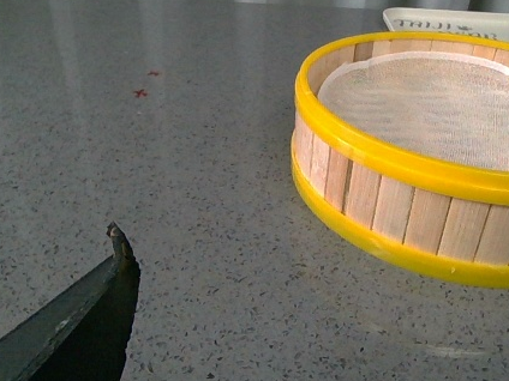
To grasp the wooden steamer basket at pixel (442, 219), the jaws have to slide right.
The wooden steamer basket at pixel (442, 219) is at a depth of 224 millimeters.
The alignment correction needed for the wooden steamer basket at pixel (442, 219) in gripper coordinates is 62 millimeters to the right and 65 millimeters down.
